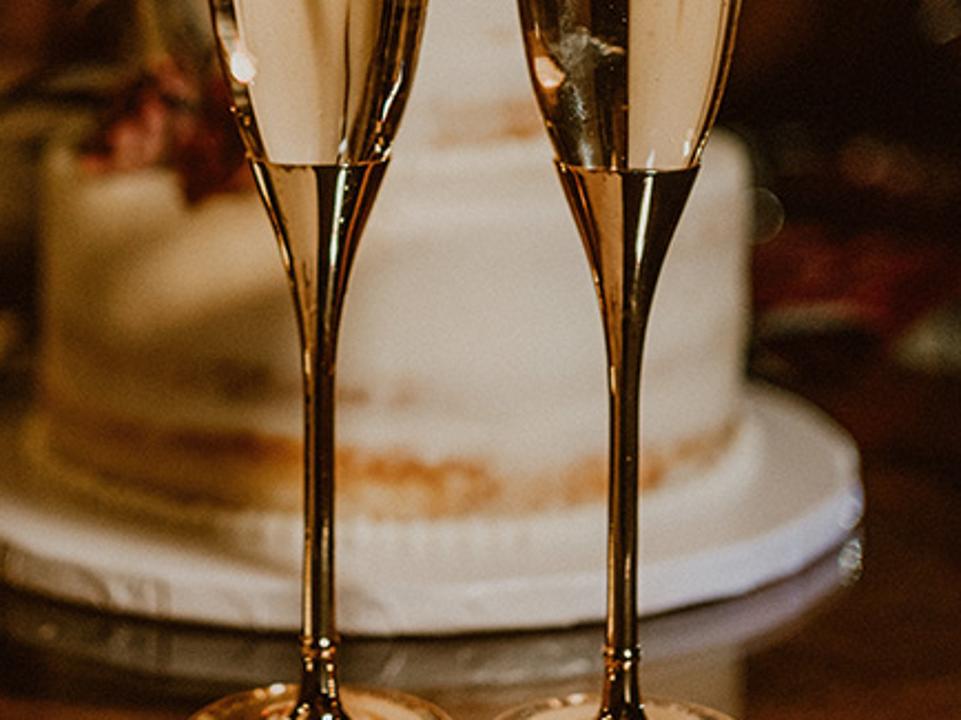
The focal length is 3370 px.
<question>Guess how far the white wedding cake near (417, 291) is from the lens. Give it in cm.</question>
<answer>94.5 cm</answer>
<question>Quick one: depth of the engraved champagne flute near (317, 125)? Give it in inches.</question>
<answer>30.8 in</answer>
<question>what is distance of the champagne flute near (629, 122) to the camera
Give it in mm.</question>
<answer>774 mm</answer>
